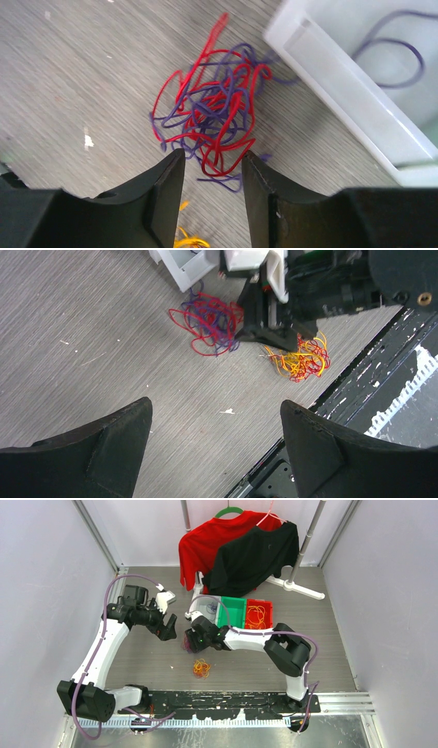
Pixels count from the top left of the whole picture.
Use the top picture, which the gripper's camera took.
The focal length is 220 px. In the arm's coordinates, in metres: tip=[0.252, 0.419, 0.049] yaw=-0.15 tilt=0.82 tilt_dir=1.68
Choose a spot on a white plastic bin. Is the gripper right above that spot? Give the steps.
White plastic bin: at (351, 103)
Where the gripper would land: (216, 149)
Offset right in the picture: about 0.080 m
Offset up in the picture: about 0.033 m
Picture right, in the arm's axes = (cos(yaw), sin(yaw)) = (cos(-0.15), sin(-0.15)) = (0.989, -0.149)
Picture up, in the arm's axes = (-sin(yaw), cos(yaw)) = (0.149, 0.989)
Move = offset right * picture right + offset up * picture up = 0.080 * (0.989, -0.149) + 0.033 * (0.149, 0.989) = (0.084, 0.021) m
Goal = tip + move = (0.252, 0.419) + (0.084, 0.021) = (0.336, 0.440) m
Distance to move = sqrt(0.084^2 + 0.021^2) = 0.087 m
Lined up (within 0.02 m)? 0.087 >= 0.02, so no
